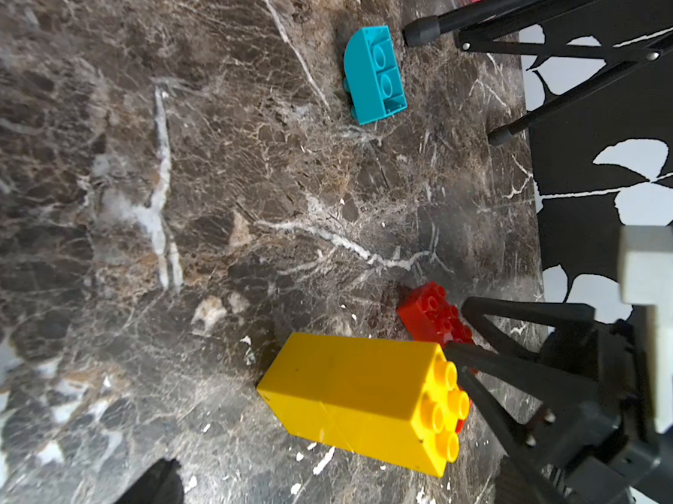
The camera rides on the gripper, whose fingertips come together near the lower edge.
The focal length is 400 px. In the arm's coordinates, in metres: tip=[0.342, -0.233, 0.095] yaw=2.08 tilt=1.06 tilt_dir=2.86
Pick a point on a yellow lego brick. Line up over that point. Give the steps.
Yellow lego brick: pixel (373, 397)
Going straight down, the gripper lands at: (159, 426)
Gap right in the image ≈ 0.046 m
Gap up in the image ≈ 0.009 m
Image right, in the arm's axes = (cos(yaw), sin(yaw)) = (cos(2.08), sin(2.08)) = (-0.487, 0.873)
Image up, in the arm's axes = (-sin(yaw), cos(yaw)) = (-0.873, -0.487)
Move = gap right × image right + gap up × image up = 0.046 × (-0.487, 0.873) + 0.009 × (-0.873, -0.487) = (-0.030, 0.036) m
New position = tip + move = (0.342, -0.233) + (-0.030, 0.036) = (0.312, -0.197) m
Length of the move = √((-0.030)² + 0.036²) = 0.047 m
Lined up already (within 0.02 m)? 0.047 ≥ 0.02, so no
